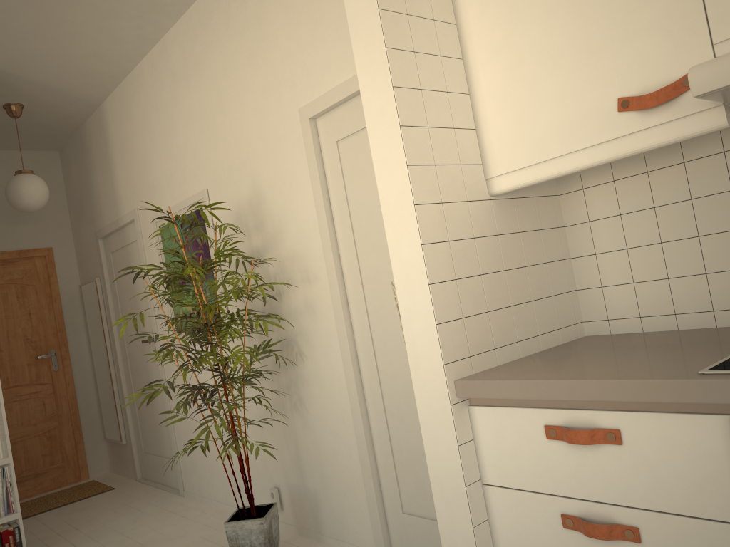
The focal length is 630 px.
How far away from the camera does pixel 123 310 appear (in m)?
4.97

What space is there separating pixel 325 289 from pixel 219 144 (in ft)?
3.76

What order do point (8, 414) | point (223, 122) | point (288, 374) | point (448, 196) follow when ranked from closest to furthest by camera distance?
1. point (448, 196)
2. point (288, 374)
3. point (223, 122)
4. point (8, 414)

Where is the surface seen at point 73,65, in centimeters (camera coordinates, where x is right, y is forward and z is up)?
(-184, 398, 128)

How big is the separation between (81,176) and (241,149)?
265cm

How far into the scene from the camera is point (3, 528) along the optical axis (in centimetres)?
343

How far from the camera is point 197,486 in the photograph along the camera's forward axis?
4.17m

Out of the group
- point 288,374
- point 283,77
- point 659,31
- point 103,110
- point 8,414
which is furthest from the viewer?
point 8,414

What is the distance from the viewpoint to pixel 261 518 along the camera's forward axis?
2.80 meters

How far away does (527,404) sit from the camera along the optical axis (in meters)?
1.39

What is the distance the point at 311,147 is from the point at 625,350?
172 centimetres

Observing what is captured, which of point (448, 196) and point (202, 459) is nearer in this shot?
point (448, 196)

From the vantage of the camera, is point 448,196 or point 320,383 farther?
point 320,383

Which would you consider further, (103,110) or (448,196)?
(103,110)

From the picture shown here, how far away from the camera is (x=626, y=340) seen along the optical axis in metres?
1.64

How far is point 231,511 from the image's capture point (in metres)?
3.82

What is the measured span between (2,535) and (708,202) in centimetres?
370

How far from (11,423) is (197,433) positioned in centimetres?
211

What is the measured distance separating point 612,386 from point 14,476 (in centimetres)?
341

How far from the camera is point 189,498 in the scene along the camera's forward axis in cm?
428

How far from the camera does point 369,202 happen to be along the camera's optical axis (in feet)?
8.55

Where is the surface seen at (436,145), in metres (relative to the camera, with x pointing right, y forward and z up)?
(0.18, 1.58, 0.31)

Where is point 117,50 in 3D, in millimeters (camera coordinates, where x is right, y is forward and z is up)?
(-1519, 3887, 1341)
